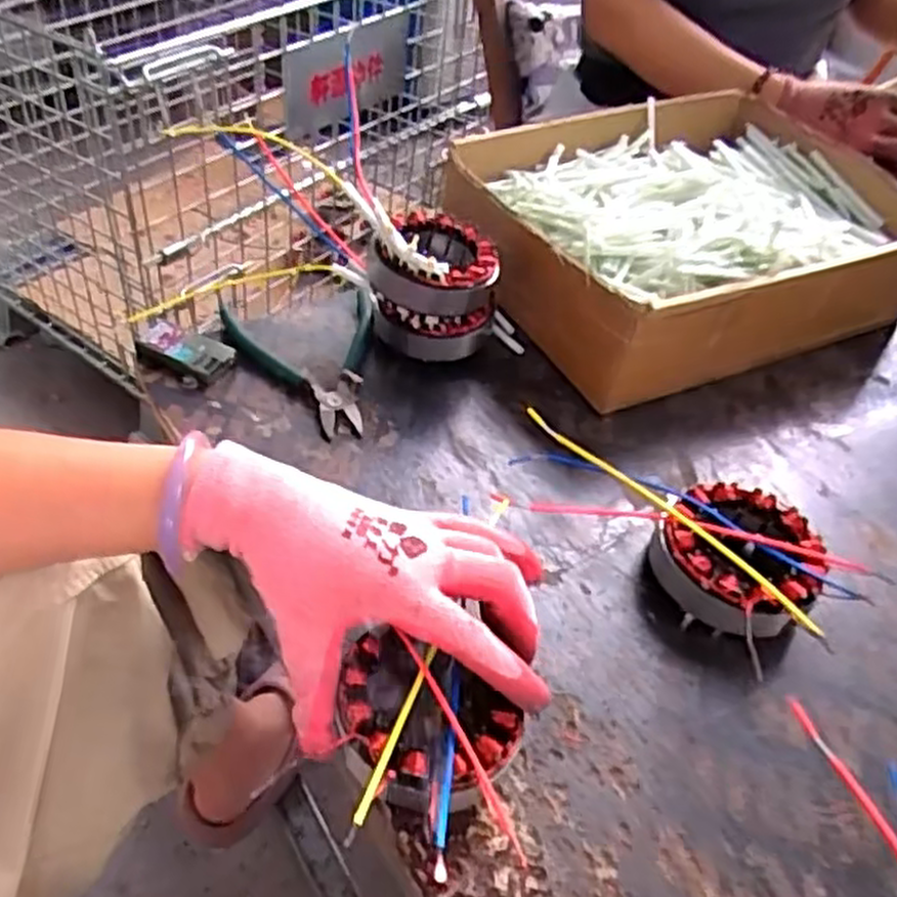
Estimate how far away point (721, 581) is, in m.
0.429
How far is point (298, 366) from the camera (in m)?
0.551
